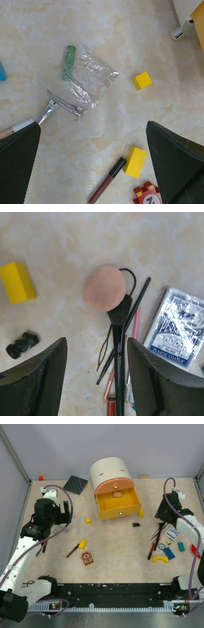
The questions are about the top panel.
gripper pushed 300 millimeters where it points... still short of the yellow cube at (142, 81)? Answer yes or no. -> No
Please tell me the depth of the dark red pencil at (106, 180) as seen from the camera. A rough figure will do. -> 332 millimeters
Sideways distance, fingertips to the yellow block at (135, 161)? A rough figure will do. -> Right by 74 millimeters
